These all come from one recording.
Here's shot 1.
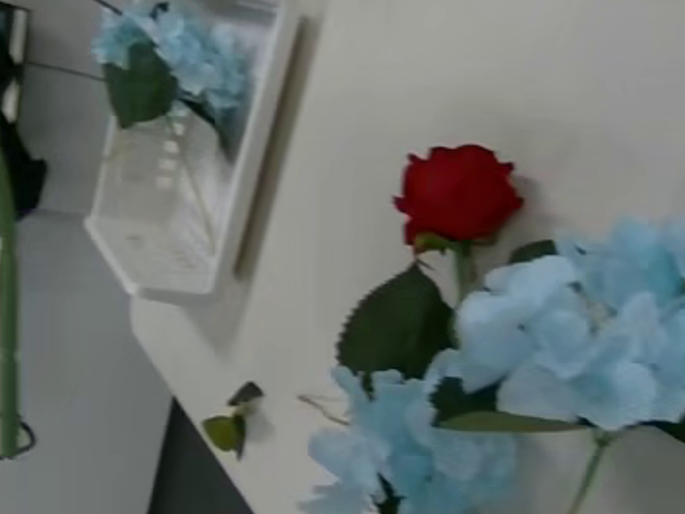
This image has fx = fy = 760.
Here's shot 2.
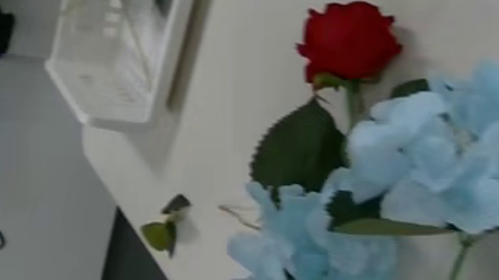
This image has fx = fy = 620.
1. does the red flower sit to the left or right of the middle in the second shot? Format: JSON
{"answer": "right"}
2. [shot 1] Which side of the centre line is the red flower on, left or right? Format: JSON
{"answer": "right"}
